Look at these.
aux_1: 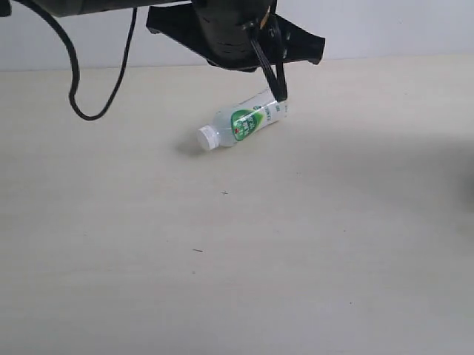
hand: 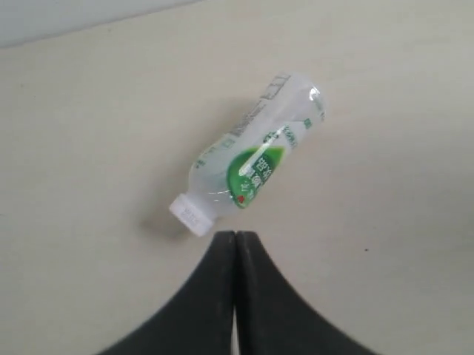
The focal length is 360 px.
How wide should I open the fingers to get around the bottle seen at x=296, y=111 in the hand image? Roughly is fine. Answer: ~2 inches
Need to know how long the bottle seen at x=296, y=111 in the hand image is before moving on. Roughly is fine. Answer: ~7 inches
